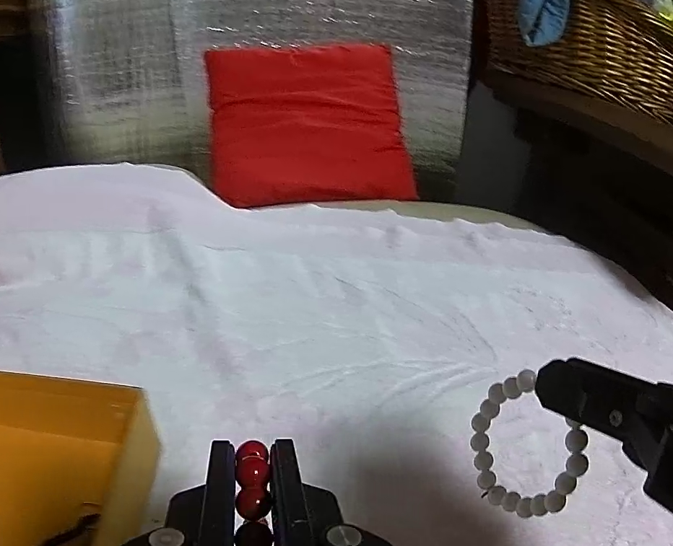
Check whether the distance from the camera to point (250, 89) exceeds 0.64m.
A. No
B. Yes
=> B. Yes
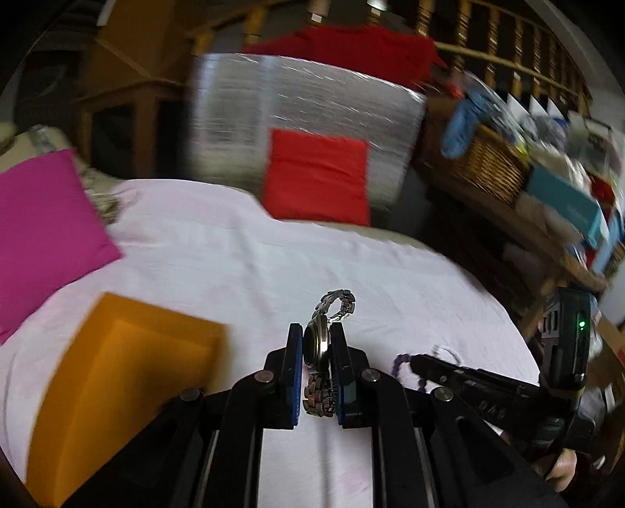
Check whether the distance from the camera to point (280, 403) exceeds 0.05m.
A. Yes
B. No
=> A. Yes
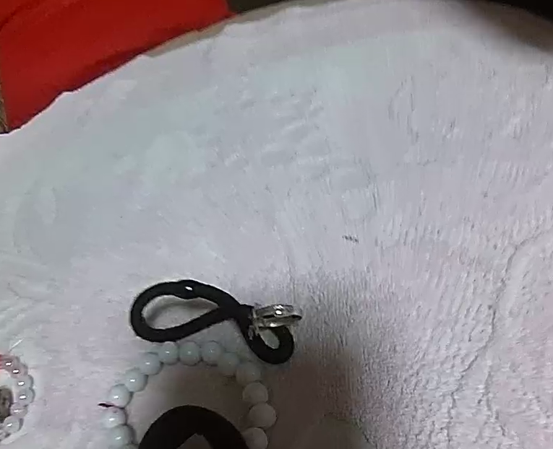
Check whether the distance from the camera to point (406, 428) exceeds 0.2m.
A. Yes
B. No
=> B. No
